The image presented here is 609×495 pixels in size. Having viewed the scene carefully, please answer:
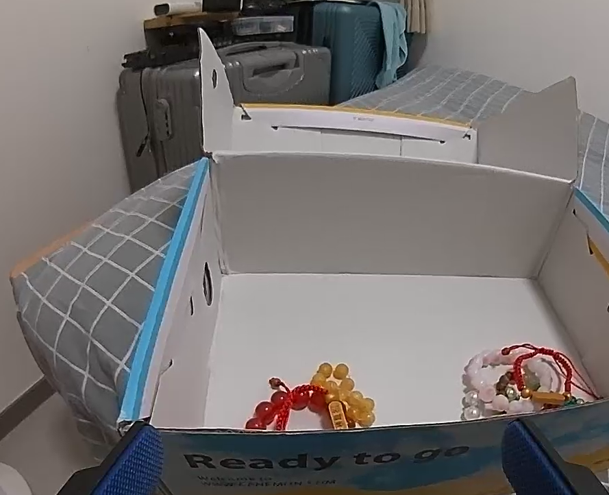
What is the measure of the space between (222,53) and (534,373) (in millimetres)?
778

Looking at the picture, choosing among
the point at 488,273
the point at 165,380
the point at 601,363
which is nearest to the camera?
the point at 165,380

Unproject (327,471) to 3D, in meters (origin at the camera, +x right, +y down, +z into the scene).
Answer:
(0.009, 0.096, 0.164)

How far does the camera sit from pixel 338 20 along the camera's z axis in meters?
0.94

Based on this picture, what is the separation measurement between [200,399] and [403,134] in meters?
0.45

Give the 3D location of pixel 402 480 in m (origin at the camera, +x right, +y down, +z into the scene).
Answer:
(0.047, 0.113, 0.179)

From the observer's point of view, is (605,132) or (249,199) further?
(605,132)

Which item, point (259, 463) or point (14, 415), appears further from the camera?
point (14, 415)

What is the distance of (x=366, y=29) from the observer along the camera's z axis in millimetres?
1008

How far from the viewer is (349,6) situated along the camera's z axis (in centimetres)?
94.6

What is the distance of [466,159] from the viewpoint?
22.31 inches

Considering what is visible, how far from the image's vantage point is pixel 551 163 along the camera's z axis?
383 millimetres

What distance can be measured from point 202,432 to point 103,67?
33.82 inches

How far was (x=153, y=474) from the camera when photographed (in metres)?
0.10

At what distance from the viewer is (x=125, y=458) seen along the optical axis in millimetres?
85

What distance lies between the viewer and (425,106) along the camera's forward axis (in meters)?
1.01

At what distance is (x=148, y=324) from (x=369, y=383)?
17.6 cm

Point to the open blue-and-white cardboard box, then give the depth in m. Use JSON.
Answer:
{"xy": [333, 467], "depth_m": 0.163}
